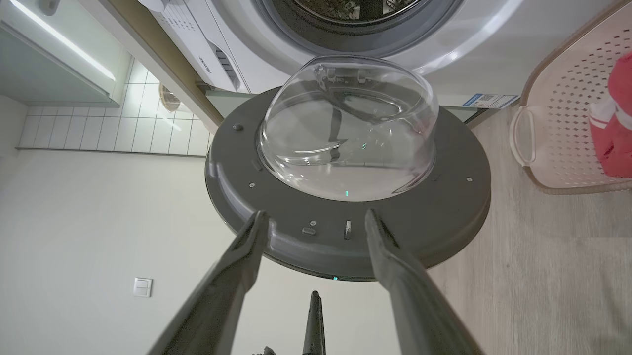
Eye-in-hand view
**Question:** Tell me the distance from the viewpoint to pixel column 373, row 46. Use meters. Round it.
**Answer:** 0.51 meters, roughly.

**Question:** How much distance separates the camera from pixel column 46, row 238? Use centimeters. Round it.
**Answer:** Somewhere near 130 centimeters.

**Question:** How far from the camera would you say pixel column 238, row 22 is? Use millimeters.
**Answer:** Roughly 456 millimeters from the viewpoint.

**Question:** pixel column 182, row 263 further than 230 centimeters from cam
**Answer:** no

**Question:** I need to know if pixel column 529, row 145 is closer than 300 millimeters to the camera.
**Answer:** no

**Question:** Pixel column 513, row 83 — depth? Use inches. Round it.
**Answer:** 23 inches from the camera.

